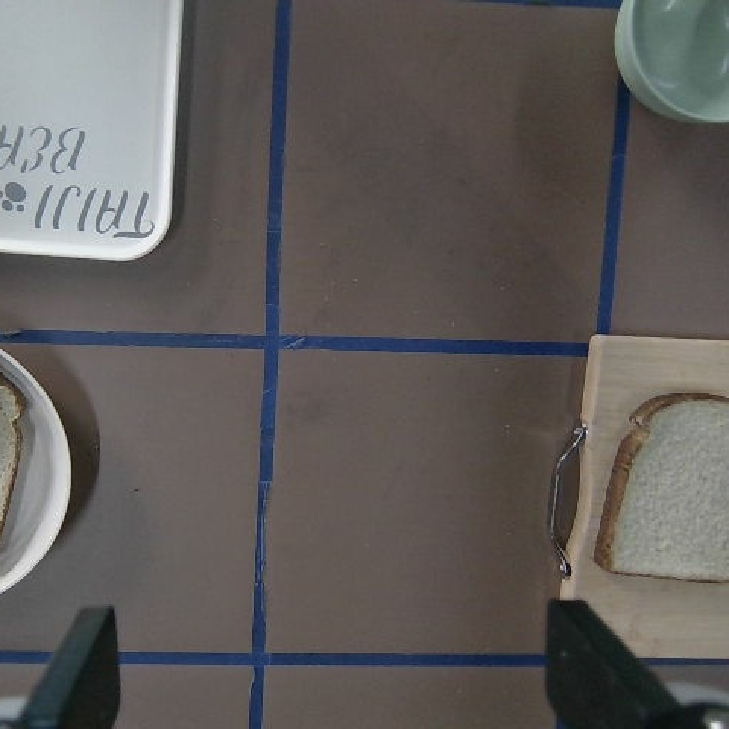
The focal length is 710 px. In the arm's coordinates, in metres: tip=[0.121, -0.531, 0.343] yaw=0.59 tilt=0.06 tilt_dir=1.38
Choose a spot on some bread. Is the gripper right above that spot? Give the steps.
Bread: at (682, 497)
Going straight down, the gripper lands at: (273, 413)
Offset right in the picture ≈ 0.287 m
Offset up in the picture ≈ -0.065 m
Picture right, in the arm's axes = (cos(yaw), sin(yaw)) = (cos(0.59), sin(0.59)) = (0.831, 0.556)
Picture up, in the arm's axes = (-sin(yaw), cos(yaw)) = (-0.556, 0.831)
Move = offset right × picture right + offset up × picture up = 0.287 × (0.831, 0.556) + (-0.065) × (-0.556, 0.831) = (0.275, 0.106) m
Goal = tip + move = (0.121, -0.531) + (0.275, 0.106) = (0.396, -0.425) m
Length of the move = √(0.275² + 0.106²) = 0.295 m
Lined up (within 0.02 m)? 0.295 ≥ 0.02, so no
